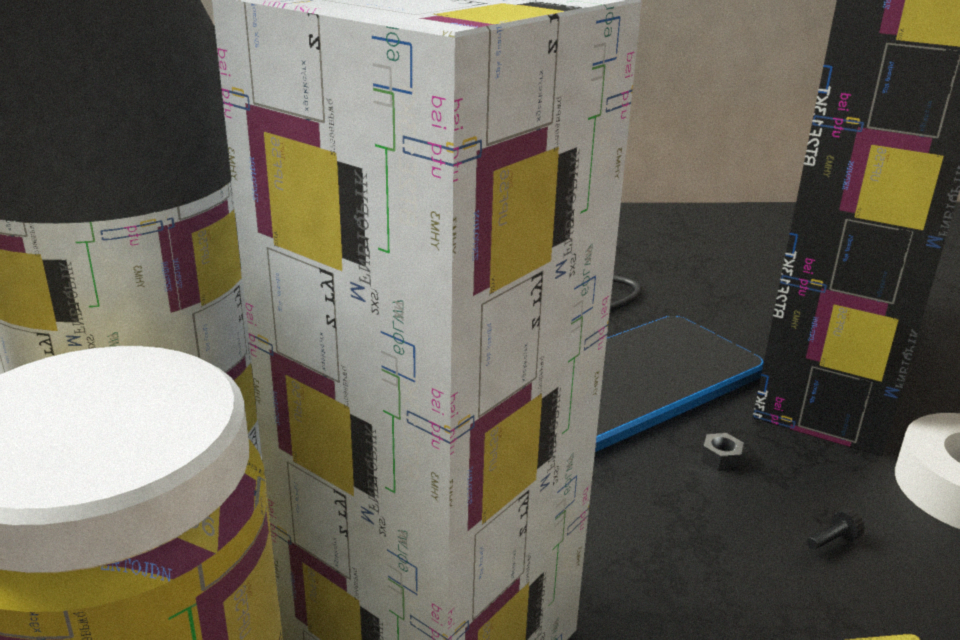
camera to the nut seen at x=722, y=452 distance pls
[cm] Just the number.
38.2
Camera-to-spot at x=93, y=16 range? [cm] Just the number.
20.7
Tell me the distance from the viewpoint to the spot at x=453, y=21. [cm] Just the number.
17.0
